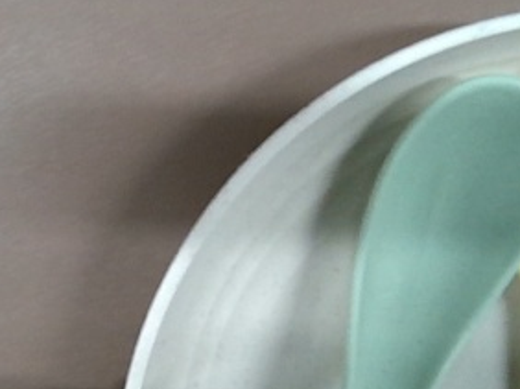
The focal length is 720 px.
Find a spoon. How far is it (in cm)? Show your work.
Location: (469, 177)
Edge pixels: (358, 252), (475, 319)
Apparent span = √((475 − 358)² + (319 − 252)²) = 135 px
True span ≈ 3.0 cm
Distance = focal length × true span ÷ apparent span = 720 × 3.0 ÷ 135 = 16.0 cm
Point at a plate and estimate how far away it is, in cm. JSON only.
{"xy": [240, 341], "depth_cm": 16.0}
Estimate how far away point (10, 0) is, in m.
0.160
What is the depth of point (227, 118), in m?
0.164
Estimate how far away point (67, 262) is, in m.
0.166
